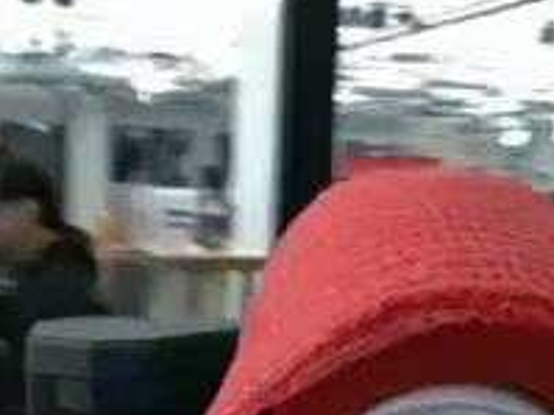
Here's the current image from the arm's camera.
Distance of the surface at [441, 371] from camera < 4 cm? no
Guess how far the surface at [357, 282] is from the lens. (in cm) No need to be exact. approx. 10 cm
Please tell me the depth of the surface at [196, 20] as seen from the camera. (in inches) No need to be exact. approx. 181 in
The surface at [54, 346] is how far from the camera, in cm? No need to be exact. approx. 25 cm
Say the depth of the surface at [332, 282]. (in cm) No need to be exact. approx. 10 cm
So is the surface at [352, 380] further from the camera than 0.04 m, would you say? yes
